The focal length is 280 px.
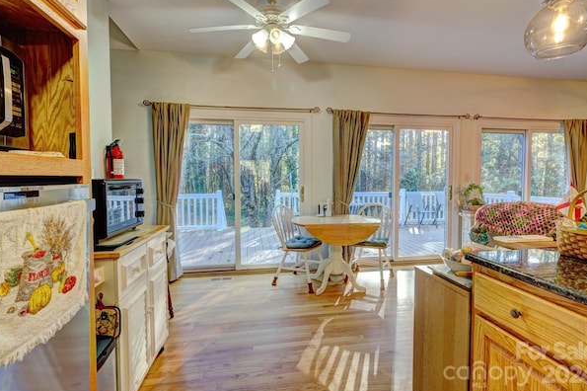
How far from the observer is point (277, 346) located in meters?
2.07

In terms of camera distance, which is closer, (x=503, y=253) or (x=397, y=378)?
(x=503, y=253)

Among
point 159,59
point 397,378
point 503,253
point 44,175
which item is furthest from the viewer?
point 159,59

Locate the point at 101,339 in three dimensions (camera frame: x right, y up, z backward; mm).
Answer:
(-881, -658, -1319)

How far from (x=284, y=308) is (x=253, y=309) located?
11.5 inches

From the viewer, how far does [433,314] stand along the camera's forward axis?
1341 millimetres

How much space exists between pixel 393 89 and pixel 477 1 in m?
1.50

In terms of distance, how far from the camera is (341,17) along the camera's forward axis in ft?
7.96

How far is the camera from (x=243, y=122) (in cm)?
348

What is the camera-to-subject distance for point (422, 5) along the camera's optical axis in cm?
223

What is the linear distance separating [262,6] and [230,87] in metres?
1.33

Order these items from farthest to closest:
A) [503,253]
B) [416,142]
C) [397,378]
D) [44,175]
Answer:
[416,142] > [397,378] > [503,253] > [44,175]

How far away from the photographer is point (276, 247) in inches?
149

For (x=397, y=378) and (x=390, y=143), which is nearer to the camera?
(x=397, y=378)

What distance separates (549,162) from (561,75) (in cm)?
123

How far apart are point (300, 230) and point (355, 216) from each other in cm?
78

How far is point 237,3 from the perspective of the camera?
186 centimetres

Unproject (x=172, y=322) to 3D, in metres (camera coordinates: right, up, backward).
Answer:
(-1.04, -1.08, -2.44)

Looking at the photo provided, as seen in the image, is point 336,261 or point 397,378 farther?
point 336,261

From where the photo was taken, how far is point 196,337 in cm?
221

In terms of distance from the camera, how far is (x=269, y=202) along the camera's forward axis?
368cm

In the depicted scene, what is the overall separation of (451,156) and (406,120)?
0.85 meters

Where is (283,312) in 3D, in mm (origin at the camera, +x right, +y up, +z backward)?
(-86, -1063, -2559)
